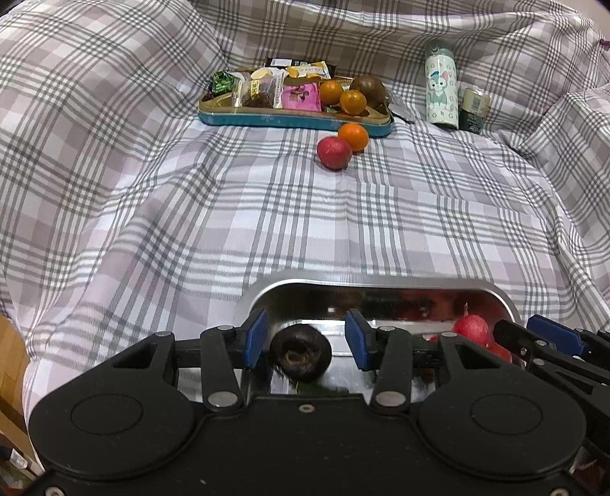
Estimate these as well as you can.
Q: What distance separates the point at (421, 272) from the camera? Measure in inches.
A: 10 in
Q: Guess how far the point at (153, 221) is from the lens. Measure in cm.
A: 22 cm
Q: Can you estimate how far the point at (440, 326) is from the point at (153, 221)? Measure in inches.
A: 11 in
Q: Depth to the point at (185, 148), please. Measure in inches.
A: 12 in
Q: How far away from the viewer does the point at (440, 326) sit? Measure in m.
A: 0.23 m
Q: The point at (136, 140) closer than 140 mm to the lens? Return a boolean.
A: false
